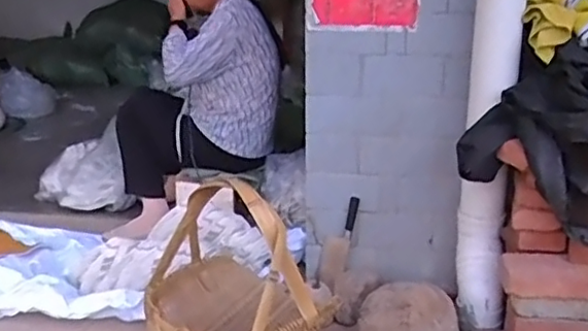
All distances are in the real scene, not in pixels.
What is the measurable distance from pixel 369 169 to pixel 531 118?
48.5 centimetres

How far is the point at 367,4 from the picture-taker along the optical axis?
1.585m

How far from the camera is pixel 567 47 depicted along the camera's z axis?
140.8 centimetres

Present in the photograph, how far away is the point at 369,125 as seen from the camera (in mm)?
1680

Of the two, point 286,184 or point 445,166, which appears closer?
point 445,166

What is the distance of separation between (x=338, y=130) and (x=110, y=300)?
0.732m

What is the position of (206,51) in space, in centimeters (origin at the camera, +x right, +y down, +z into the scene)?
(-25.9, -33.9, 191.6)

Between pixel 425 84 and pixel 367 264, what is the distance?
0.544 m

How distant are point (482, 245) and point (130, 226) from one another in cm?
125.7

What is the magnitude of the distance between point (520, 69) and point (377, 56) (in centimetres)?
37.5

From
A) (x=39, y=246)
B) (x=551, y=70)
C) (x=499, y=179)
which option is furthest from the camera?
(x=39, y=246)

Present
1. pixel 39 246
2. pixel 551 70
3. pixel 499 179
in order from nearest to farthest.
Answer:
1. pixel 551 70
2. pixel 499 179
3. pixel 39 246

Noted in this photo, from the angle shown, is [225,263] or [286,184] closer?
[225,263]

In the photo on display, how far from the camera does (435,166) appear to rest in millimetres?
1647

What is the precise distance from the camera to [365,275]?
1.746 meters

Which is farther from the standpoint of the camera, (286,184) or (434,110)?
(286,184)

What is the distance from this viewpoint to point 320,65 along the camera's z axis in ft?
5.382

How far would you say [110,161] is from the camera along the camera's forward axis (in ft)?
7.909

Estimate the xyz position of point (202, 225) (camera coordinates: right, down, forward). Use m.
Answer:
(-0.268, 0.176, 1.867)

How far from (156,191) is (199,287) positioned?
2.257ft

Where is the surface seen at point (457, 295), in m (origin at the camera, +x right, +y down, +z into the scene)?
(0.429, 0.340, 1.614)

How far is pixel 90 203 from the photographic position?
7.729 feet

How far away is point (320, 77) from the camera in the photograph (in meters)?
1.661
